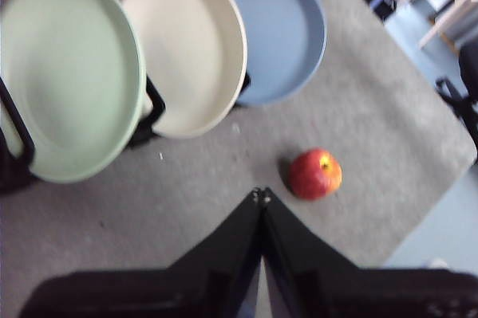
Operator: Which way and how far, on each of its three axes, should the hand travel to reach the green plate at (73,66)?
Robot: left by 7.4 inches, then up by 0.0 inches, then forward by 10.1 inches
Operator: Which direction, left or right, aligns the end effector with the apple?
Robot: right
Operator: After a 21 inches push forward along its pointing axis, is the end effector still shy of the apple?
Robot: no
